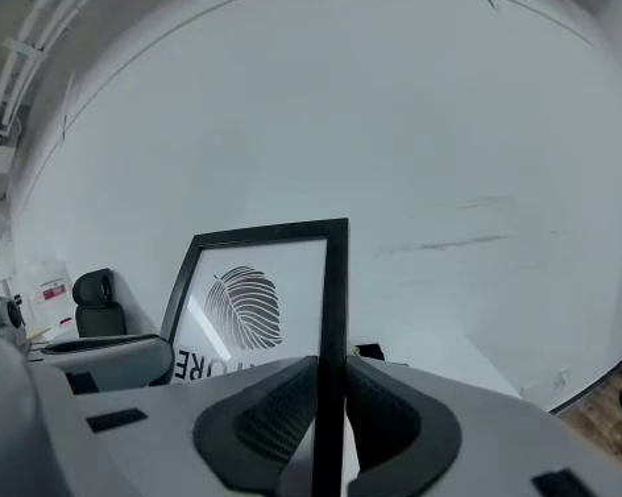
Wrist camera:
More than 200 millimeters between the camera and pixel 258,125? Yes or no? Yes
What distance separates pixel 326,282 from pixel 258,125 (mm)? Around 574 millimeters.
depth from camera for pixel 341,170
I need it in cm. I'd say 50.2 centimeters.
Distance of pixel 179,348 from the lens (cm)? It's about 13.3 centimeters away.
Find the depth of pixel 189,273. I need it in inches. It's about 6.1 inches away.
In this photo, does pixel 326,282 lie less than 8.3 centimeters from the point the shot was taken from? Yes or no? No
